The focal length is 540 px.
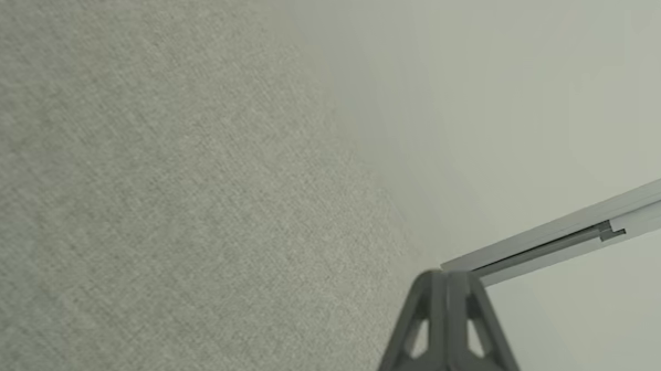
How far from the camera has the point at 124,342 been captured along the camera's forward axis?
18.3 centimetres

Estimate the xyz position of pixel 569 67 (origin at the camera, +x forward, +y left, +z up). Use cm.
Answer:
(58.4, -26.6, 13.6)

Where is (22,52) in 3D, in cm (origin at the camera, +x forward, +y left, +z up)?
(20.7, 9.8, 4.3)

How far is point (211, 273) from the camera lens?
0.732 feet

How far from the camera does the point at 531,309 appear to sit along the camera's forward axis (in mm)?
699

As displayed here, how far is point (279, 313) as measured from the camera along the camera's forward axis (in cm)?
24.0

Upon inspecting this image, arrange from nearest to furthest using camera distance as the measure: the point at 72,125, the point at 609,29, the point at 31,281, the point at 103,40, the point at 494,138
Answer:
the point at 31,281 < the point at 72,125 < the point at 103,40 < the point at 609,29 < the point at 494,138

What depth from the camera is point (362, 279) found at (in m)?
0.30

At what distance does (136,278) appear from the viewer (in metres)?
0.20

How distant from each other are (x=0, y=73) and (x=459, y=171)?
556mm

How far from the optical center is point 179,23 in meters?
0.28

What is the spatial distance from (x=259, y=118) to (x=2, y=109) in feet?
0.40

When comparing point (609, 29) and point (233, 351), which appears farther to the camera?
point (609, 29)

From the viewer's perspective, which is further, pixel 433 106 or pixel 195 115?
pixel 433 106

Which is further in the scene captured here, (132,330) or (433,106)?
(433,106)

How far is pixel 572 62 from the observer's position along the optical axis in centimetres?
58.1

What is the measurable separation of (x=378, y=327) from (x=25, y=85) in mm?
186

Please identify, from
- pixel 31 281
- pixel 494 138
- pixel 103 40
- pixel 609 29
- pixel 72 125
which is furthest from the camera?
pixel 494 138

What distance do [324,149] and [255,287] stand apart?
0.403 feet

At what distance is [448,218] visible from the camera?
2.350 feet

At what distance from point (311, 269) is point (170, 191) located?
0.08 m

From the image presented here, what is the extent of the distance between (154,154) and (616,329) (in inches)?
25.28

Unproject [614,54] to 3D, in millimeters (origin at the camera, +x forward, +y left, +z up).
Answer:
(559, -306, 148)
